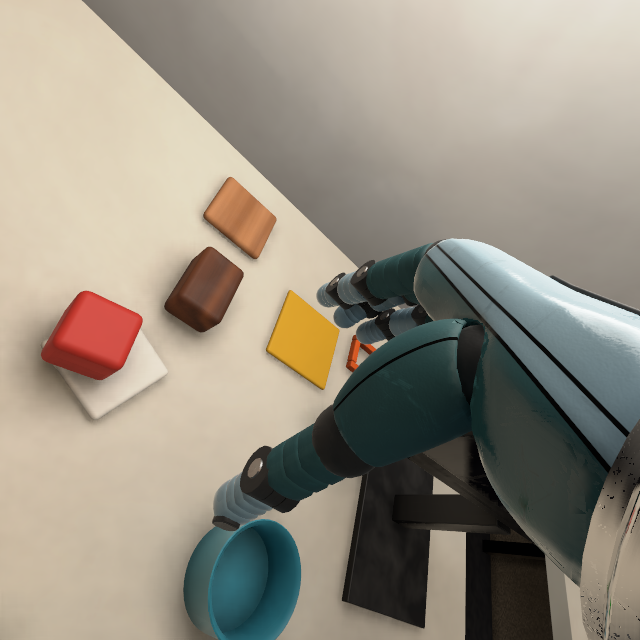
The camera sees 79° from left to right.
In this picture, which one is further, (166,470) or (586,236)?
(586,236)

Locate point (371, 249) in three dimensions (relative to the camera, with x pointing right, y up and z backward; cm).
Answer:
(14.2, 19.4, -106.5)

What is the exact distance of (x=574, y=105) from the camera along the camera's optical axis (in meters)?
0.69

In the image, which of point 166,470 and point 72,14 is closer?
point 166,470

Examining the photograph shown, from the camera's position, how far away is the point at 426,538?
0.65 metres

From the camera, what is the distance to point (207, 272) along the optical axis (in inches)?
18.26

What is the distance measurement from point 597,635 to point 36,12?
0.70 meters

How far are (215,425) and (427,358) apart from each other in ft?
1.41

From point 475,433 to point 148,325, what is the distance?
436 millimetres

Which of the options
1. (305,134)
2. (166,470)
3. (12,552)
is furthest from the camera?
(305,134)

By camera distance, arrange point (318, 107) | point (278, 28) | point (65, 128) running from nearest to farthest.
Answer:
point (65, 128) → point (278, 28) → point (318, 107)

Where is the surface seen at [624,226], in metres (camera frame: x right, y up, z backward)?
(0.665, 0.204, -0.845)

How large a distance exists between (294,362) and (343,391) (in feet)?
1.59

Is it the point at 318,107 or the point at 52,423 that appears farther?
the point at 318,107

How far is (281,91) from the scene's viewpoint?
2.604ft

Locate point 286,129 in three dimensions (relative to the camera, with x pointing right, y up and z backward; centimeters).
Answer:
(-7.4, 42.0, -85.4)

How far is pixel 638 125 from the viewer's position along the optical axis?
2.277 feet

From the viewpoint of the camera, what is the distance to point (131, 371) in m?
0.41

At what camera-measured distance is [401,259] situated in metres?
0.13

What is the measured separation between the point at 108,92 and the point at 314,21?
0.40 metres

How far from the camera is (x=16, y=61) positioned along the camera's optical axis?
0.43 metres

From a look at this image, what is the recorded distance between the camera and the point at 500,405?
65 mm

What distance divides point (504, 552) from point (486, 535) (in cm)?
15.8
